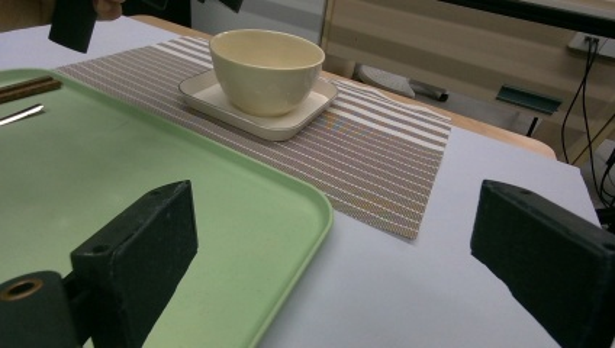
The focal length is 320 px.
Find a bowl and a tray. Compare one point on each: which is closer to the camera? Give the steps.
Bowl: pixel (267, 94), depth ≈ 30.8 cm
Tray: pixel (95, 151), depth ≈ 26.3 cm
Compare the depths: 26.3 < 30.8
Closer to the camera: tray
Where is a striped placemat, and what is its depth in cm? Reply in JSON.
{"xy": [366, 152], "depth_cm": 32.4}
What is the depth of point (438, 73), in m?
1.318
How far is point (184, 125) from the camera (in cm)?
31.5
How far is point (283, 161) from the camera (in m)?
0.291
